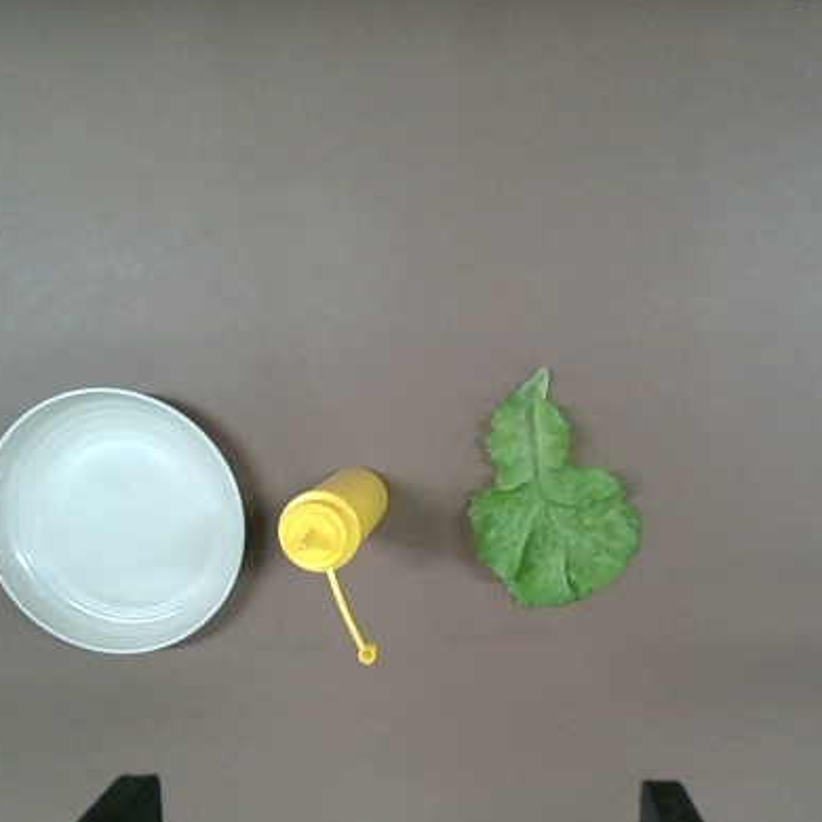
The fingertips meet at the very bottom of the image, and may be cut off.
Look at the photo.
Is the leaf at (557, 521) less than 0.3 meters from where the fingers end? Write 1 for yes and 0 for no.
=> 0
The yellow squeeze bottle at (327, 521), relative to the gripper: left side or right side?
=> Left
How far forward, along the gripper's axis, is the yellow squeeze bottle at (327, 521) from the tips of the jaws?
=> Approximately 0.293 meters
